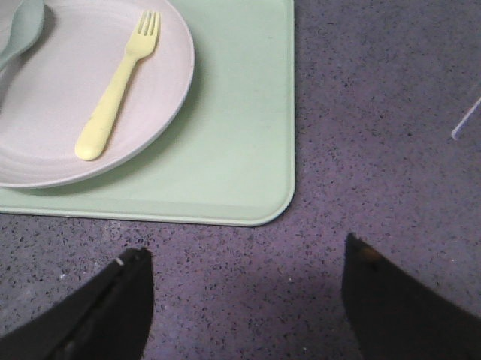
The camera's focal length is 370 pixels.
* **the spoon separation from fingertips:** 13.6 inches
